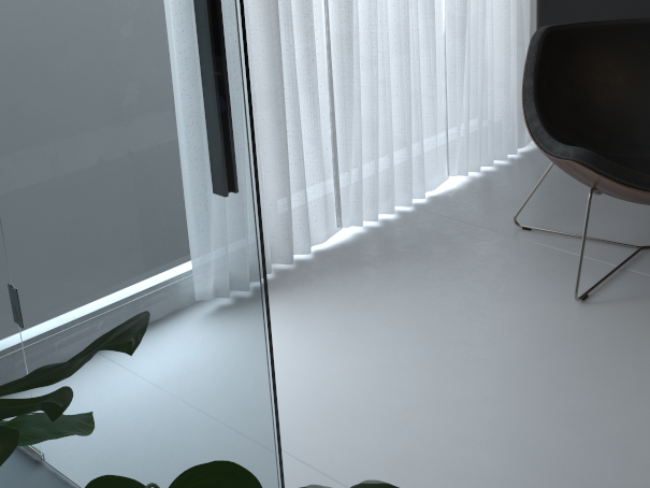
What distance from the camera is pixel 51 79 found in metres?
1.11

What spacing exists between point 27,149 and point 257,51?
1.80m

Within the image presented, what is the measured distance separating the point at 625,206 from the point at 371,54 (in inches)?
42.8

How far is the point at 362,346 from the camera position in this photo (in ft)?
8.65

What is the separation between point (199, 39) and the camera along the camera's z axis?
1.25 m

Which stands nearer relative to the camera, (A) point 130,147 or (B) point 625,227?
(A) point 130,147

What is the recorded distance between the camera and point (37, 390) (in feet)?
3.99

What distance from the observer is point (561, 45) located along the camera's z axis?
3.08m

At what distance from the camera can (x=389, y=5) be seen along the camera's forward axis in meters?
3.20

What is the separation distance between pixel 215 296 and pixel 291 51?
164cm

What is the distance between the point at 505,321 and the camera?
2702 millimetres

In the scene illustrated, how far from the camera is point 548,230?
322 cm

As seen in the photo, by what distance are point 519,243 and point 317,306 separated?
759 millimetres

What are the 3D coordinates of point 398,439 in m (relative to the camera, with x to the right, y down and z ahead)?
(0.17, 0.44, 2.25)

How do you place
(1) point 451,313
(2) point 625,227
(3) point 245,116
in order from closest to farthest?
(3) point 245,116 → (1) point 451,313 → (2) point 625,227

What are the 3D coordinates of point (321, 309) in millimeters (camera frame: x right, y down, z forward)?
(-8, 188, 2848)

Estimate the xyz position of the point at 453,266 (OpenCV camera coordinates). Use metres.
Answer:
(0.41, 0.07, 3.05)

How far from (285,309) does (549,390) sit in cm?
84

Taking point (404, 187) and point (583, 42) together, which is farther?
point (404, 187)

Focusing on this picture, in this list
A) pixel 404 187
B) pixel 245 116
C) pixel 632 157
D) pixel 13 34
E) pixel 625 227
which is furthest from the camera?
pixel 404 187

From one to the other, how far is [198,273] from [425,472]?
0.99 metres

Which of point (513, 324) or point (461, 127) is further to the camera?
point (461, 127)

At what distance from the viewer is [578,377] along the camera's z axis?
242 centimetres
